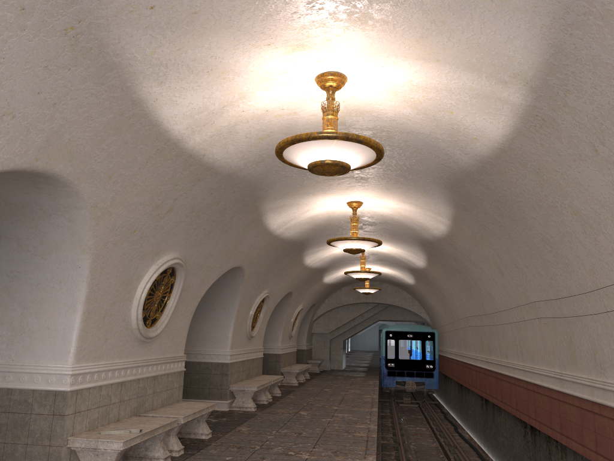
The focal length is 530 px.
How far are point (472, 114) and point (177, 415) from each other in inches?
207

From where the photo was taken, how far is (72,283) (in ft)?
18.3

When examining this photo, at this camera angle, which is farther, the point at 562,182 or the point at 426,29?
the point at 562,182

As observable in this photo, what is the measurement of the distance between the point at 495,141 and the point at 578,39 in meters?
1.99

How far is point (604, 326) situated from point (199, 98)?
4.71 metres

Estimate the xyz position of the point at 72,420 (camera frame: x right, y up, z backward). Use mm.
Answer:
(-2451, -1981, -5551)

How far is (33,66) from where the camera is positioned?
11.5 ft

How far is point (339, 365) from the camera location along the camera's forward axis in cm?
2560

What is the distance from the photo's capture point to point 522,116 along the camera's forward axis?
4560 mm

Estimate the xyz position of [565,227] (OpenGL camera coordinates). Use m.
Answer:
(2.69, 0.03, -5.52)

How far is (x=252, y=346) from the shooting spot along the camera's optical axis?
13.3m

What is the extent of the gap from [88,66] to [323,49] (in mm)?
1895

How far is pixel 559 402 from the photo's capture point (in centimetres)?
720

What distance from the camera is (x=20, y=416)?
5.51 meters

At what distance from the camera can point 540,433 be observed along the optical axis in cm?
836

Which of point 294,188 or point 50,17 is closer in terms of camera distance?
point 50,17

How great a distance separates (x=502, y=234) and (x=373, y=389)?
10400 millimetres

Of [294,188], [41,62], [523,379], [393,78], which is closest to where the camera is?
[41,62]

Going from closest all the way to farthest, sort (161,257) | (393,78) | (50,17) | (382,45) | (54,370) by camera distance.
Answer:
(50,17), (382,45), (393,78), (54,370), (161,257)

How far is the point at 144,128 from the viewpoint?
4827 mm

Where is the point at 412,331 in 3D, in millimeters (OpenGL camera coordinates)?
(4138, -3927, -20793)

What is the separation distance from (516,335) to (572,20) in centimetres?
702

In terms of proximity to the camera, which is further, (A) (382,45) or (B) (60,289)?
(B) (60,289)
